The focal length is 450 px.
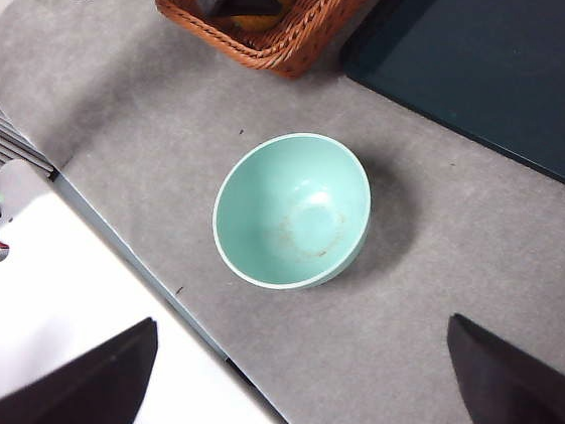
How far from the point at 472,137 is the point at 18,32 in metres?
0.626

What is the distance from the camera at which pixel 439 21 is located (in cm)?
39.9

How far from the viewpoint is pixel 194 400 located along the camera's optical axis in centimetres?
35.3

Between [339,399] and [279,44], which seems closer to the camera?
[339,399]

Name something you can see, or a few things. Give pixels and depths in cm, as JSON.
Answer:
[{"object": "dark tray", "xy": [497, 72], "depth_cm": 36.0}, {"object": "bowl", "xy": [292, 210], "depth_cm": 38.2}]

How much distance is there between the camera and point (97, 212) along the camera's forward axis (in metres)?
0.471

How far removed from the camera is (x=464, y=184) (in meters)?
0.340

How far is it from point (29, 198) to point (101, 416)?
0.480 metres

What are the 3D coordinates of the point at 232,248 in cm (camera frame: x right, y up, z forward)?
(-3.7, -2.7, 33.9)

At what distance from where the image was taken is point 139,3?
1.887ft

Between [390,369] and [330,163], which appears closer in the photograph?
[390,369]

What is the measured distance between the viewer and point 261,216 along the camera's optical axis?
37.5 cm

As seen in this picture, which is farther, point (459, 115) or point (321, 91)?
point (321, 91)

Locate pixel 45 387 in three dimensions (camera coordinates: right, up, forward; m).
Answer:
(-0.044, -0.033, 0.087)

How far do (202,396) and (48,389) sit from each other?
28.8 cm

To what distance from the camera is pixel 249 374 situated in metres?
0.347

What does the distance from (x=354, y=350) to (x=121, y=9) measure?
506 millimetres

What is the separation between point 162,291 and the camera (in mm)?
411
